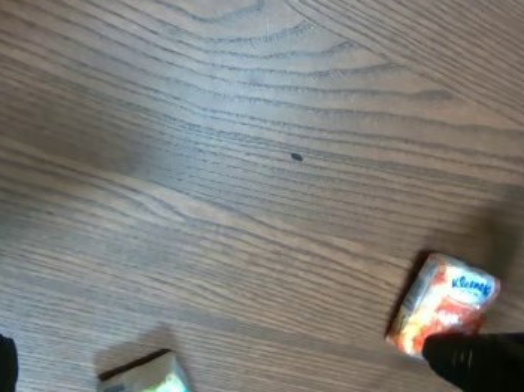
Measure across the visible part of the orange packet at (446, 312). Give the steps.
Actual span ≈ 5.5 cm
Edges: (407, 292), (477, 329)
Span in the image = √((477 − 407)² + (329 − 292)²) = 79 px
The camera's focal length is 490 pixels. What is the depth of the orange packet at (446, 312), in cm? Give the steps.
Distance = focal length × actual span ÷ span in the image = 490 × 5.5 ÷ 79 = 34.1 cm
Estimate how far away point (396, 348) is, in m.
0.362
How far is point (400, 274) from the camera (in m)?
0.348
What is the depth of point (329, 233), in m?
0.322
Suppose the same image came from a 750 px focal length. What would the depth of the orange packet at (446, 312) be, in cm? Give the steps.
Distance = focal length × actual span ÷ span in the image = 750 × 5.5 ÷ 79 = 52.2 cm
